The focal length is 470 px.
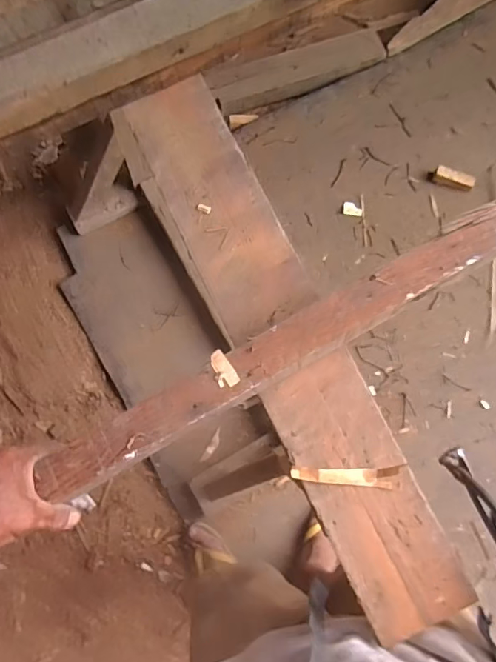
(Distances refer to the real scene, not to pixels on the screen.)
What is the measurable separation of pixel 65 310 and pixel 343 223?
0.79m

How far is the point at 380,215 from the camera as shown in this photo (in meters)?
1.30

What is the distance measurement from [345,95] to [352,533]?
4.196 ft

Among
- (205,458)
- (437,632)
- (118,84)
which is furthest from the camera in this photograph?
(205,458)

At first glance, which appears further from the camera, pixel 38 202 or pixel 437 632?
pixel 38 202

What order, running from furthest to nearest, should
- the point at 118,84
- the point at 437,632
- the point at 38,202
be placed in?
the point at 38,202 > the point at 118,84 > the point at 437,632

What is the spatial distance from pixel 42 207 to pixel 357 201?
891 mm

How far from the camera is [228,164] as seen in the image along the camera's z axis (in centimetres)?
56.1

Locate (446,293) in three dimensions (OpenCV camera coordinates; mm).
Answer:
(522, -99, 1243)

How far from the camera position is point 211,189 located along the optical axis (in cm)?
55.7

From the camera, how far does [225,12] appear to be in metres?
0.51

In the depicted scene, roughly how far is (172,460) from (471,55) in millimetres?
1434

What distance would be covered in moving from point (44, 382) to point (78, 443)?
89.3cm

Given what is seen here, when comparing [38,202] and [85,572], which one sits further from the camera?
[38,202]

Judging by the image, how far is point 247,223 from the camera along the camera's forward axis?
55.1 centimetres

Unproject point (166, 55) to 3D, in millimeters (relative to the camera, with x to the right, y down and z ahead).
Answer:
(-90, -304, 522)

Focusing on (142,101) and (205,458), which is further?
(205,458)

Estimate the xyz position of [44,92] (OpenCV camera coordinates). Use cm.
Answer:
(-21.7, -25.4, 50.4)

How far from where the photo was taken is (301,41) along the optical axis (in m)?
1.42

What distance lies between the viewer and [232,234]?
548 mm

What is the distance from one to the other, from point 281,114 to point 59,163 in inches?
26.04

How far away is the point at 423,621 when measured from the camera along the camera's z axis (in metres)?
0.47

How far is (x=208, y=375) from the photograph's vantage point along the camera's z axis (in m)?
0.46
